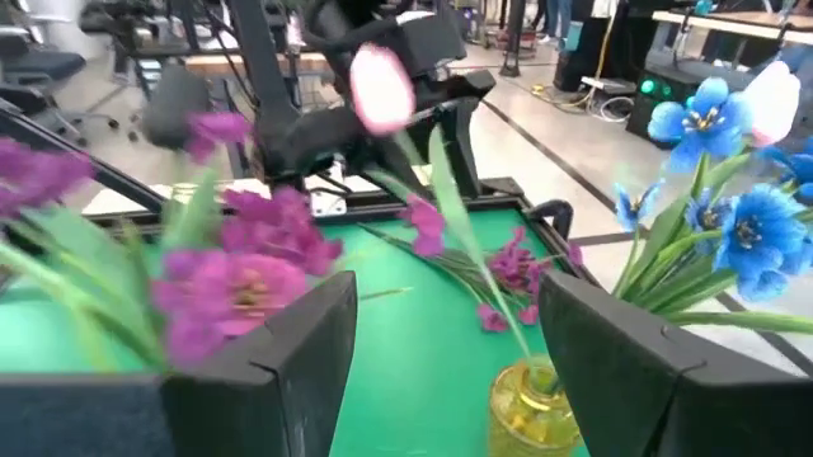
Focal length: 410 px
> The gripper must shift which way to line up with the pink tulip bud, left or right? Reply in plain English.
Left, no doubt.
> For the TCP to reach the yellow vase, what translation is needed in the TCP frame? Reply in plain English.
Go 8.2 centimeters right, 15.8 centimeters down and 12.3 centimeters forward.
> In the gripper's frame, where vertically is the pink tulip bud compared with the gripper's line of pointing? Reply in plain English.
4.7 centimeters up in the wrist view.
> How far forward along the approach axis does the pink tulip bud sit relative to the gripper's fingertips? Reply in plain English.
Roughly 15.2 centimeters ahead of the tips.
